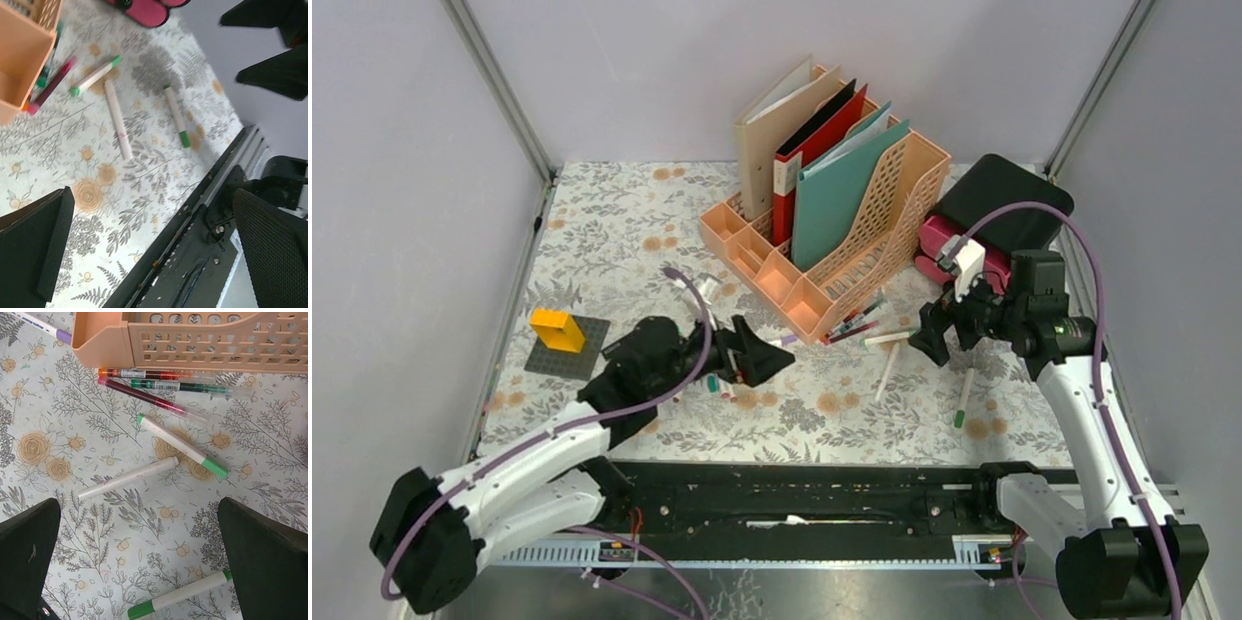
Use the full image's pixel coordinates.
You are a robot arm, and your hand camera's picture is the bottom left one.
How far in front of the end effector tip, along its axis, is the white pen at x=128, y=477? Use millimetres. 117 millimeters
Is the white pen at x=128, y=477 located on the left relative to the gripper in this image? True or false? True
